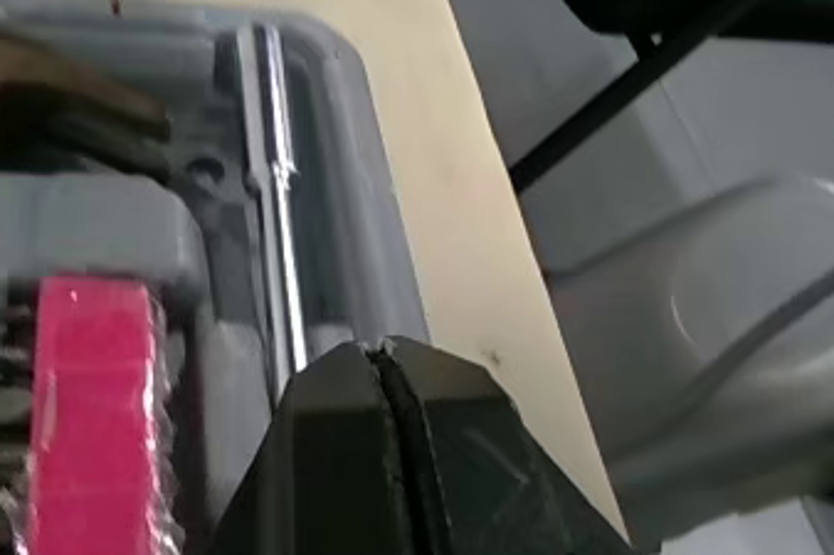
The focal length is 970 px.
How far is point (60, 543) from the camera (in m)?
0.115
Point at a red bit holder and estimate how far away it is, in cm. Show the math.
Pixel: (94, 487)
Endpoints: (33, 445), (159, 450)
Size in pixels = sqrt((159 - 33)^2 + (450 - 445)^2) = 126 px
True size ≈ 1.6 cm
Depth = focal length * true size / size in pixels = 970 * 1.6 / 126 = 12.3 cm
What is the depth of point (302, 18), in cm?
17.8
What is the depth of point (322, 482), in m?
0.069
